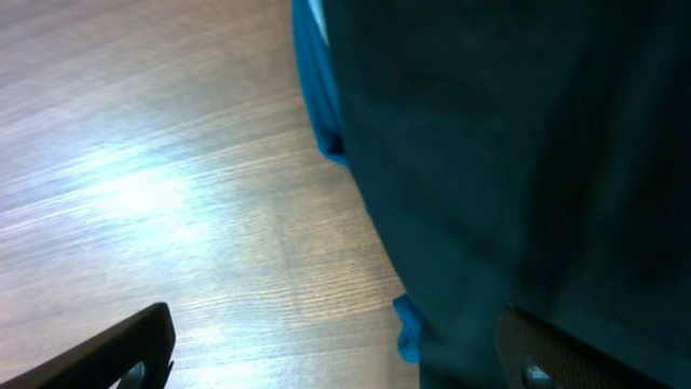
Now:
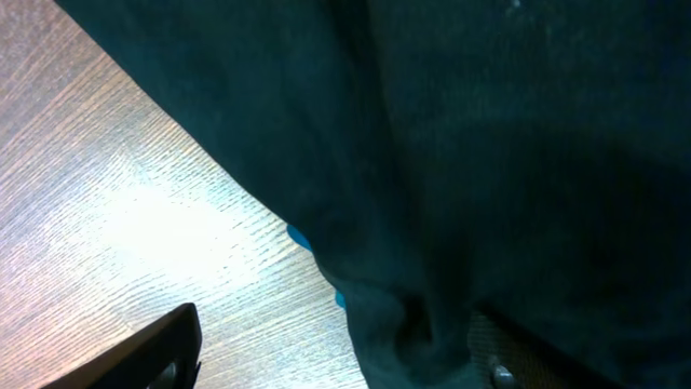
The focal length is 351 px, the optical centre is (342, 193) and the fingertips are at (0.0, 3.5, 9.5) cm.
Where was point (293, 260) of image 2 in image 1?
[373, 315]
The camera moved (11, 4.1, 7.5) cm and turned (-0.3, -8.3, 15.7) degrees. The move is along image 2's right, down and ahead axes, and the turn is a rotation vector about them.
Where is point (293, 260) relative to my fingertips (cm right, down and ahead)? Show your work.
Match in image 1: (373, 315)
Lens distortion: small
Without the rotation = (373, 315) rotated by (0.3, 8.3, -15.7) degrees = (458, 296)
Disparity in x = 458 - 293 = 165 px
Pixels from centre = 458 - 342 = 116 px
Depth = (focal length · move right - pixels from centre · move ahead) / disparity = (351 · 11 - 116 · 7.5) / 165 = (3861 - 870) / 165 = 2991 / 165 = 18.1 cm
Right of the camera = (x - centre x) · depth / focal length = (293 - 342) · 18.1 / 351 = -2.5 cm
Down from the camera = (y - centre y) · depth / focal length = (260 - 193) · 18.1 / 351 = 3.5 cm
Offset = (right, down, depth) - fingertips = (-2.5, 3.5, 18.1) - (0.0, 3.5, 9.5) = (-2.5, 0.0, 8.6) cm
Would the fingertips close on that exact spot? no
